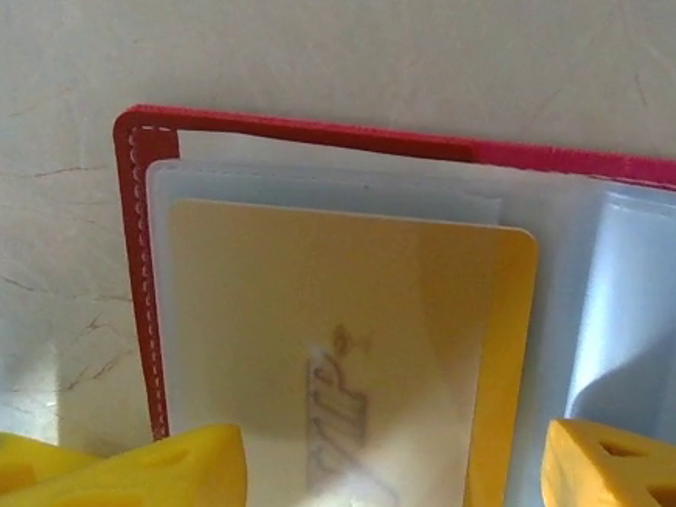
The card holder @ (142,255) is at a depth of 0.115 m.
Along the camera's viewing axis, the yellow card @ (344,364) is 0.098 m out.
In this image, the depth of the spot at pixel (39,98) is roughly 0.112 m.
In camera coordinates, the spot at pixel (426,279) has a depth of 0.089 m.
The distance of the yellow card @ (344,364) from the spot at pixel (36,462) is about 0.074 m.
The camera is separated from the spot at pixel (664,249) by 0.082 m.
Comparing how far the spot at pixel (572,89) and the spot at pixel (36,462) are from the camera, the nearer is the spot at pixel (572,89).
